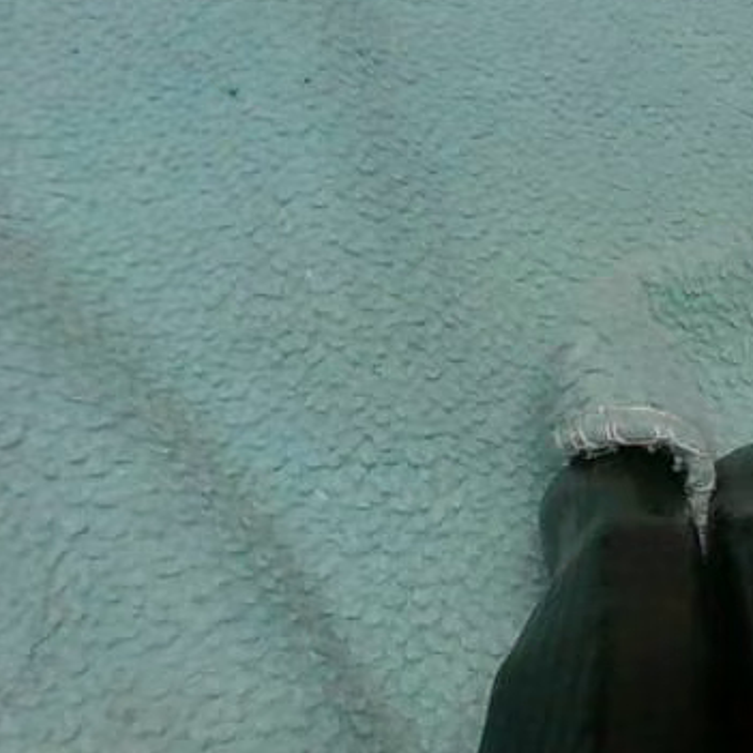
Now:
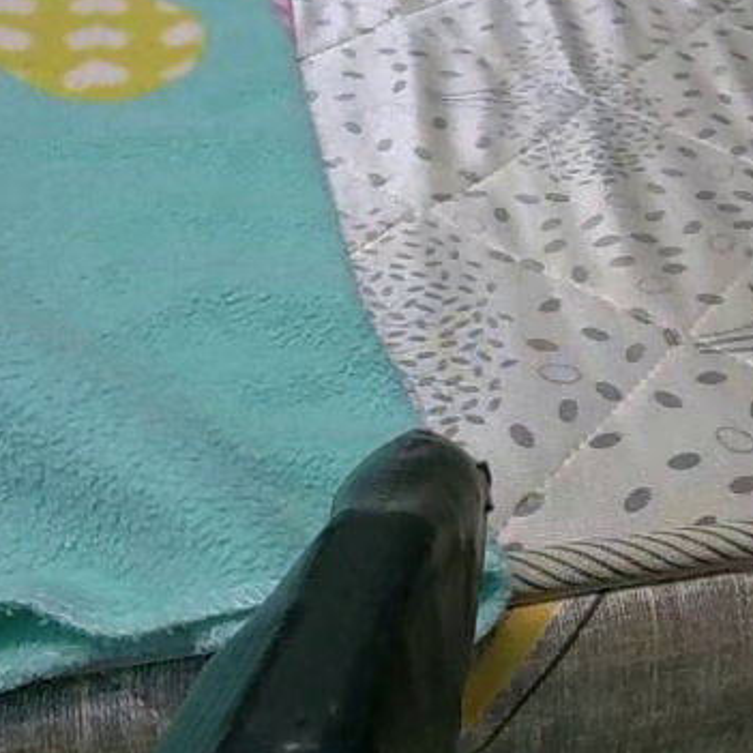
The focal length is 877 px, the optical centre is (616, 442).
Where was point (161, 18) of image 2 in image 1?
out of view
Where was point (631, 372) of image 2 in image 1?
out of view
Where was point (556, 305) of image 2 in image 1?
out of view
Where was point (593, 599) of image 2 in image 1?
out of view
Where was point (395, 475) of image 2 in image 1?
on the gripper
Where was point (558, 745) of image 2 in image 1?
out of view
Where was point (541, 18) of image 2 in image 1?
out of view
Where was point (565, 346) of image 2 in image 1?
out of view
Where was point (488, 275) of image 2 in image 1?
out of view
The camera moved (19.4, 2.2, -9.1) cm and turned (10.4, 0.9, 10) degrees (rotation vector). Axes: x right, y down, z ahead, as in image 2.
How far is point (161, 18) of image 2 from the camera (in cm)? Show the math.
In image 1: out of view, so can't triangulate
Depth ≈ 33.3 cm
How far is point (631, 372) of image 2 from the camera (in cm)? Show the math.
In image 1: out of view, so can't triangulate
Depth ≈ 25.0 cm
